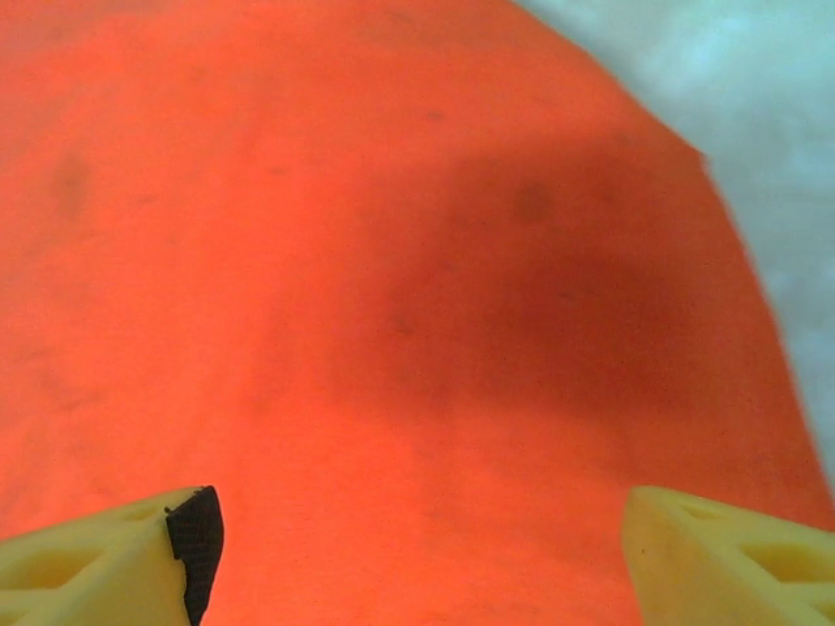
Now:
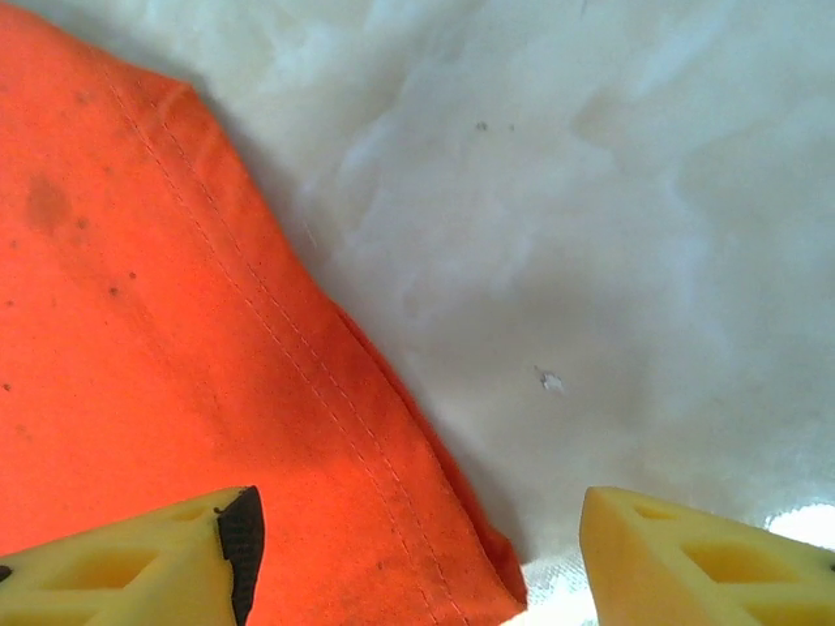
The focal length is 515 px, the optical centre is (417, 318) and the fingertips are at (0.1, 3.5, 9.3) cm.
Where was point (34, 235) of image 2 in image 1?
[510, 222]
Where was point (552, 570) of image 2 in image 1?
out of view
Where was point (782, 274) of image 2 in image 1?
out of view
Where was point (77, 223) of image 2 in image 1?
[553, 227]
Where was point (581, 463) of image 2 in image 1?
out of view
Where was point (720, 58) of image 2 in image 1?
out of view
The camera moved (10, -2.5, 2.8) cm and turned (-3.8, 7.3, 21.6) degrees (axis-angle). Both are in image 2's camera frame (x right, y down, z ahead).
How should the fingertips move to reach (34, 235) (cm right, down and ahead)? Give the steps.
Match in image 1: (510, 222)
Lens distortion: small
With the camera's turn undone = (510, 222) rotated by (3.8, -7.3, -21.6) degrees = (398, 172)
Shift in x = 398 − 34 = 364 px
Pixels from centre = 398 − 417 = -19 px
Depth = (focal length × move right − pixels from centre × move ahead) / shift = (515 × 10 − (-19) × 2.8) / 364 = (5150 − (-53.2)) / 364 = 5203.2 / 364 = 14.3 cm
Right of the camera ≈ -10.8 cm
Down from the camera ≈ -2.3 cm
From the fingertips = (right, down, depth) − fingertips = (-10.8, -2.3, 14.3) − (0.1, 3.5, 9.3) = (-10.9, -5.8, 5.0) cm
Would closing now pinch that exact spot? no
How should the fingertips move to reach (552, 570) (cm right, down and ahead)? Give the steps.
Match in image 1: out of view, so can't triangulate
Depth by eye ≈ 11.5 cm
Right of the camera = (x − centre x) × depth / focal length = (552 − 417) × 11.5 / 515 = 3.0 cm
Down from the camera = (y − centre y) × depth / focal length = (570 − 318) × 11.5 / 515 = 5.6 cm
From the fingertips = (right, down, depth) − fingertips = (3.0, 5.6, 11.5) − (0.1, 3.5, 9.3) = (2.9, 2.1, 2.2) cm
Would closing now pinch that exact spot? no
